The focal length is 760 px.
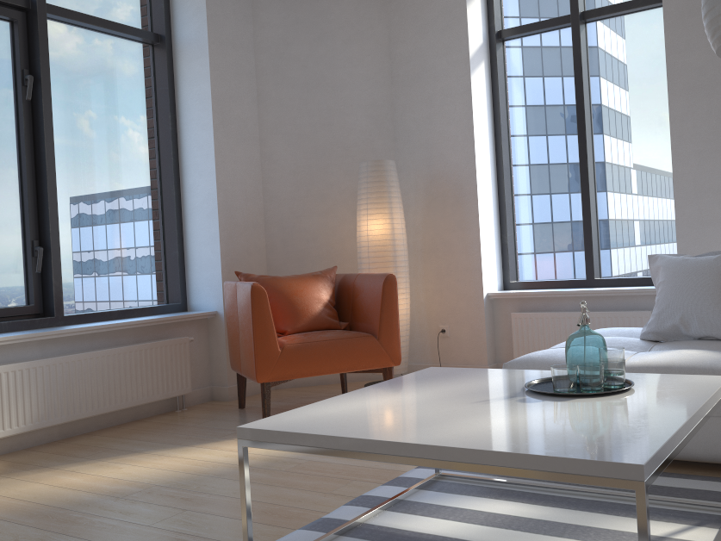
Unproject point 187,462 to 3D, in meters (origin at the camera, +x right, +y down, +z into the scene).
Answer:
(-0.79, 0.88, 3.56)

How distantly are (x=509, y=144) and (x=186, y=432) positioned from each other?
308 centimetres

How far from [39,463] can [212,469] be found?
947mm

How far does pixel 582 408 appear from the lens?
2044 mm

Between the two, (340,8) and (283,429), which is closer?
(283,429)

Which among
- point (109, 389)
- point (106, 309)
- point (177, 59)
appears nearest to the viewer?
point (109, 389)

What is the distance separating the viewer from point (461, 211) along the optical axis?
5.36 meters

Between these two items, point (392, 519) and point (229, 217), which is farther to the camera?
point (229, 217)

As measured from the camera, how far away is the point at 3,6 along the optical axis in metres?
4.39

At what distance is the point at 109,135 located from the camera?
498 cm

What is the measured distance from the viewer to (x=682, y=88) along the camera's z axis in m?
4.48

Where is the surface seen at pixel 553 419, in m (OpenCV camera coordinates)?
(0.49, 0.38, 1.94)

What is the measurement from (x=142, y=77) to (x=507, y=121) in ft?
8.56

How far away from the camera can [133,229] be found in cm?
511

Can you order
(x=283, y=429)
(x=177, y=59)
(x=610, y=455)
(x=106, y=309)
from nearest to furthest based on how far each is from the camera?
(x=610, y=455), (x=283, y=429), (x=106, y=309), (x=177, y=59)

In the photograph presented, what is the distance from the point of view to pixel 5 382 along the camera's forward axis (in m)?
3.90

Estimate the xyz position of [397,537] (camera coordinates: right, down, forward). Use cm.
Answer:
(12, 83, 238)

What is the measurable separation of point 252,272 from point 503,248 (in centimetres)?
181

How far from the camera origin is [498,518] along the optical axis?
249cm

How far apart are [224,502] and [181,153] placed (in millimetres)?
2980

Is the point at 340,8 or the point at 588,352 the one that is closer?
the point at 588,352

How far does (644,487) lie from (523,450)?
0.27m

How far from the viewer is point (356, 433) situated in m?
1.93
